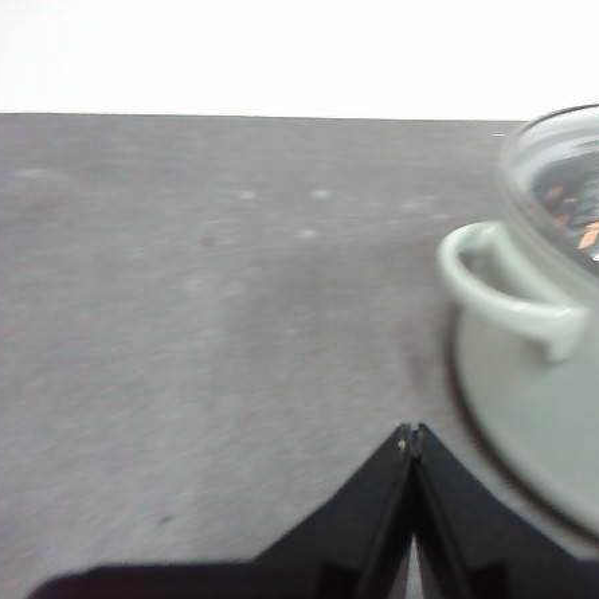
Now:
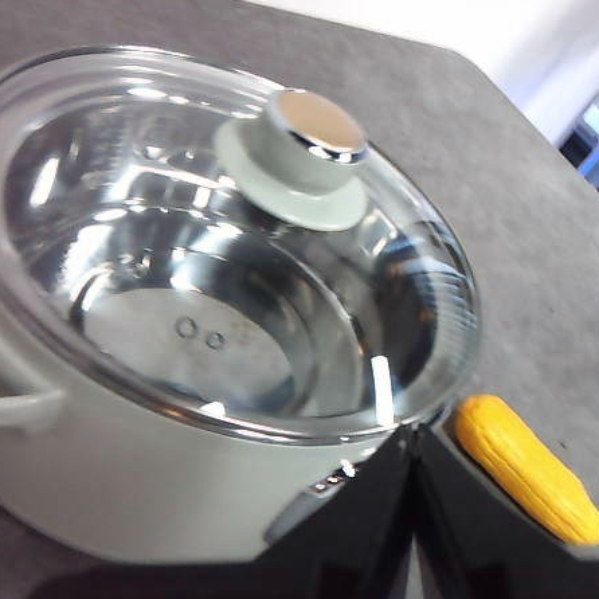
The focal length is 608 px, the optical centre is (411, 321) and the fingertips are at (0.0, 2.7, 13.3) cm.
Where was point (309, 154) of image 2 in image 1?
out of view
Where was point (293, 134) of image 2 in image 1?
out of view
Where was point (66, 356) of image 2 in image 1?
[591, 267]
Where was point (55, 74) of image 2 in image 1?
[557, 130]
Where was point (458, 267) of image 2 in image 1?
out of view
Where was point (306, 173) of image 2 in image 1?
out of view
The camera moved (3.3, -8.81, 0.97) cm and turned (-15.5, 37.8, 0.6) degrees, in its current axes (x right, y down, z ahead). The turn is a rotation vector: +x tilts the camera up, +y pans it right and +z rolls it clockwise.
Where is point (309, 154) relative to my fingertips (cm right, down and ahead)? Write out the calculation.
Match in image 1: out of view, so can't triangulate
Estimated depth ≈ 23.8 cm
Right of the camera = (x - centre x) · depth / focal length = (309 - 411) · 23.8 / 608 = -4.0 cm
Down from the camera = (y - centre y) · depth / focal length = (154 - 321) · 23.8 / 608 = -6.5 cm
Offset = (right, down, depth) - fingertips = (-4.0, -6.5, 23.8) - (0.0, 2.7, 13.3) = (-4.0, -9.2, 10.5) cm
Between the fingers? no
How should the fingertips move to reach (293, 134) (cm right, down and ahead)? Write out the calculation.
Match in image 1: out of view, so can't triangulate
Estimated depth ≈ 23.6 cm
Right of the camera = (x - centre x) · depth / focal length = (293 - 411) · 23.6 / 608 = -4.6 cm
Down from the camera = (y - centre y) · depth / focal length = (134 - 321) · 23.6 / 608 = -7.3 cm
Offset = (right, down, depth) - fingertips = (-4.6, -7.3, 23.6) - (0.0, 2.7, 13.3) = (-4.6, -10.0, 10.3) cm
Between the fingers? no
